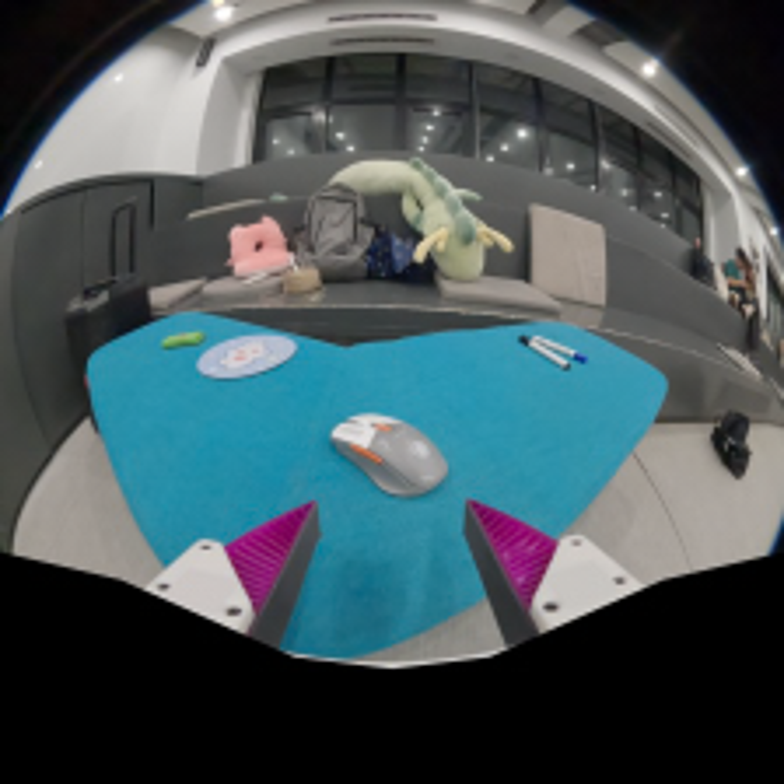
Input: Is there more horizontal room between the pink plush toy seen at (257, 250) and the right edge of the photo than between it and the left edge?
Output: Yes
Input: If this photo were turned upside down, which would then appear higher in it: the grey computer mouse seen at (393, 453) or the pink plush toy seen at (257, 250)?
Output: The grey computer mouse
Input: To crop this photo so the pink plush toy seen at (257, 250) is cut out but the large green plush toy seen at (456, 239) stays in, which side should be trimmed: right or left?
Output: Left
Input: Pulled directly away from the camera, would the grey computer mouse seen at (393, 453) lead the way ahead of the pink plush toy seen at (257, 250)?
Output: No
